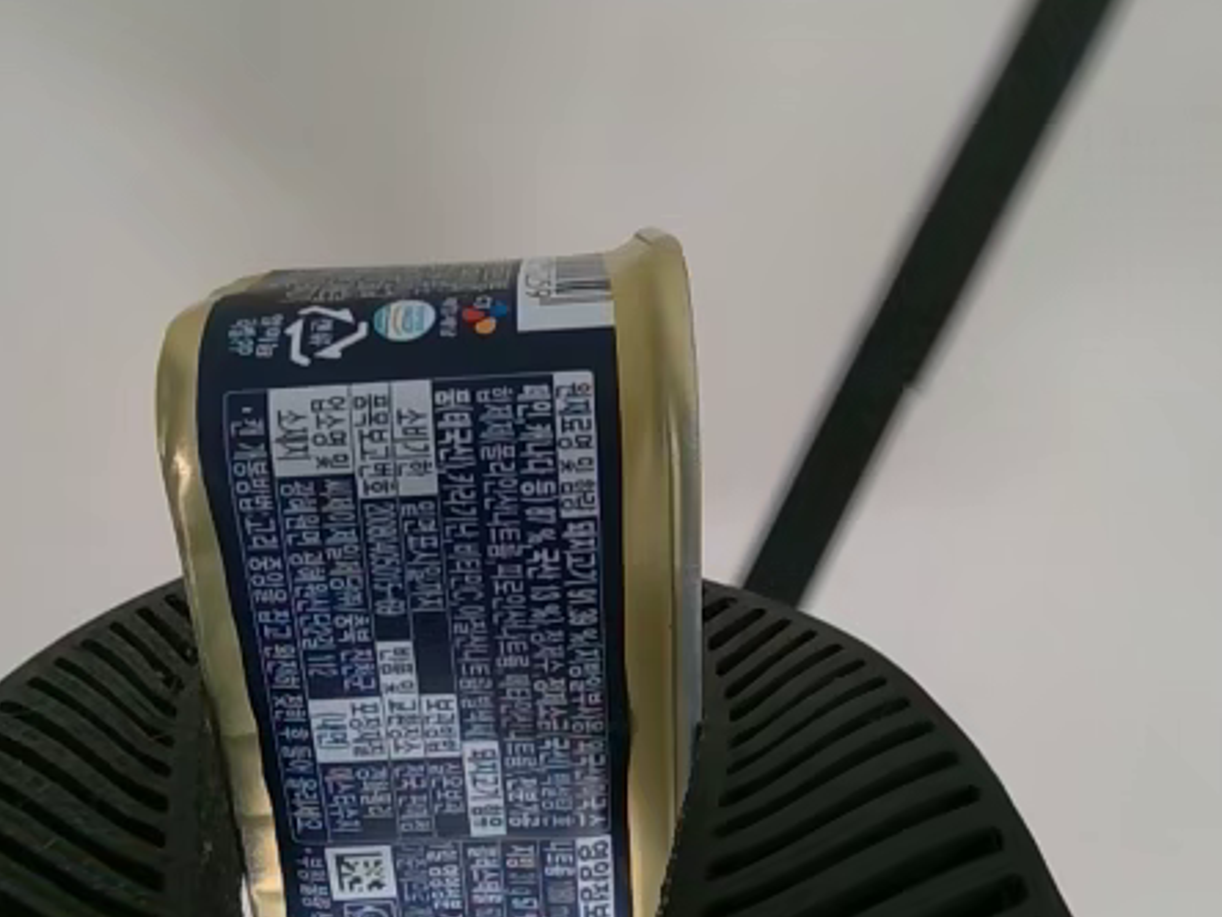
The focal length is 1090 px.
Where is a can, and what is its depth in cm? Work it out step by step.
Location: (430, 464)
Edge pixels: (205, 678), (698, 629)
Span in the image = √((698 − 205)² + (678 − 629)²) = 495 px
Real span ≈ 4.5 cm
Depth = focal length × real span / span in the image = 1090 × 4.5 / 495 = 9.9 cm
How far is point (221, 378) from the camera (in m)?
0.090
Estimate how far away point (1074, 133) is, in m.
0.243
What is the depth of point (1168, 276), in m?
0.255
